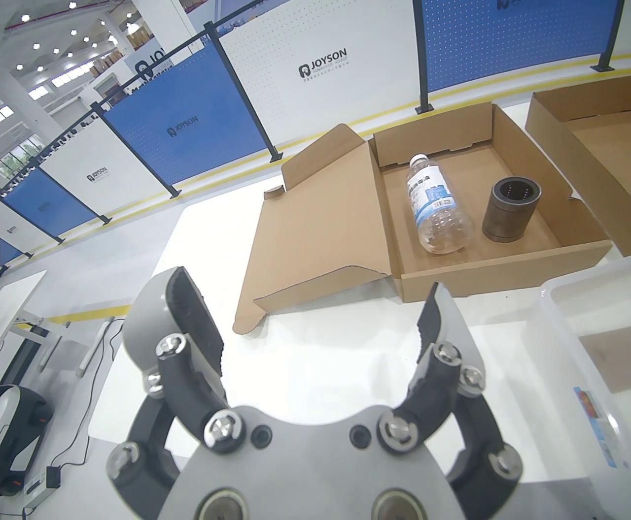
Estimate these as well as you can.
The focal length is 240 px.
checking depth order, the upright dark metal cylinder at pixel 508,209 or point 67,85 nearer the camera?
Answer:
the upright dark metal cylinder at pixel 508,209
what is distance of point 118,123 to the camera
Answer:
234.3 centimetres
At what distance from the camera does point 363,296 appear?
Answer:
34.2 centimetres
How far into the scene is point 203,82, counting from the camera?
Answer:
201.2 centimetres
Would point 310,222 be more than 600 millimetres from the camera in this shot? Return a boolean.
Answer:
false
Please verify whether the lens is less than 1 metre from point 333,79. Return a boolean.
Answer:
false
